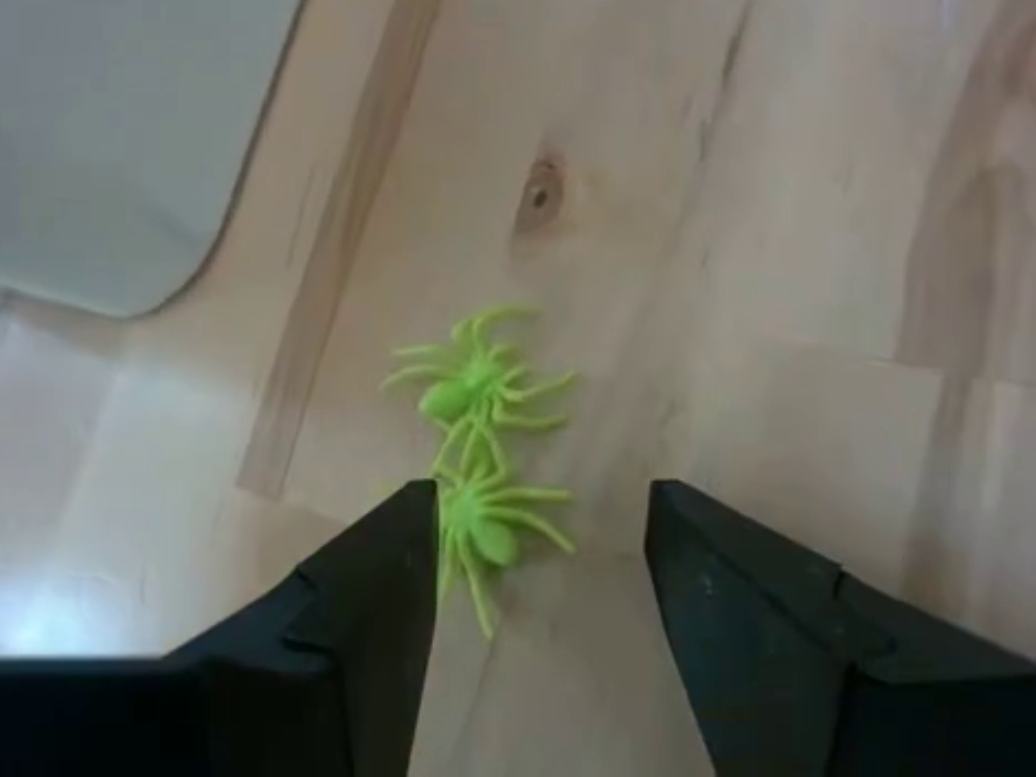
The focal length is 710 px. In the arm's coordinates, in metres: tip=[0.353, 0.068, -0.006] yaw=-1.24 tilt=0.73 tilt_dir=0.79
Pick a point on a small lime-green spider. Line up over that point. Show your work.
Small lime-green spider: at (479, 369)
Where the gripper would land: (559, 516)
Gap right in the image ≈ -0.013 m
Gap up in the image ≈ 0.027 m
Image right, in the arm's axes = (cos(yaw), sin(yaw)) = (cos(-1.24), sin(-1.24)) = (0.325, -0.946)
Image up, in the arm's axes = (-sin(yaw), cos(yaw)) = (0.946, 0.325)
Move = gap right × image right + gap up × image up = -0.013 × (0.325, -0.946) + 0.027 × (0.946, 0.325) = (0.021, 0.021) m
New position = tip + move = (0.353, 0.068) + (0.021, 0.021) = (0.374, 0.089) m
Distance to move = √(0.021² + 0.021²) = 0.030 m
Lined up before the move (within 0.02 m)? 0.030 ≥ 0.02, so no
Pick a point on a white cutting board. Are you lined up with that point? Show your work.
White cutting board: at (16, 126)
Where the gripper would land: (559, 516)
Gap right in the image ≈ -0.071 m
Gap up in the image ≈ 0.058 m
Image right, in the arm's axes = (cos(yaw), sin(yaw)) = (cos(-1.24), sin(-1.24)) = (0.325, -0.946)
Image up, in the arm's axes = (-sin(yaw), cos(yaw)) = (0.946, 0.325)
Move = gap right × image right + gap up × image up = -0.071 × (0.325, -0.946) + 0.058 × (0.946, 0.325) = (0.032, 0.086) m
New position = tip + move = (0.353, 0.068) + (0.032, 0.086) = (0.385, 0.154) m
Distance to move = √(0.032² + 0.086²) = 0.092 m
Lined up (within 0.02 m)? 0.092 ≥ 0.02, so no
